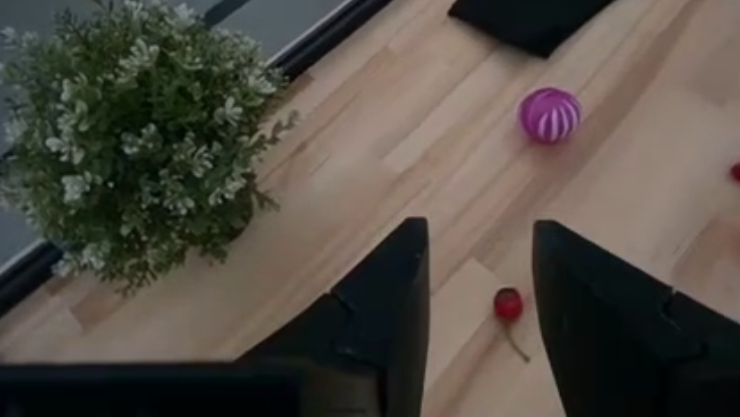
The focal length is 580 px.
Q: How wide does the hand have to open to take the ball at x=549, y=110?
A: Just about 5.2 centimetres.
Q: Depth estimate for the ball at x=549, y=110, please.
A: Roughly 49.8 centimetres.
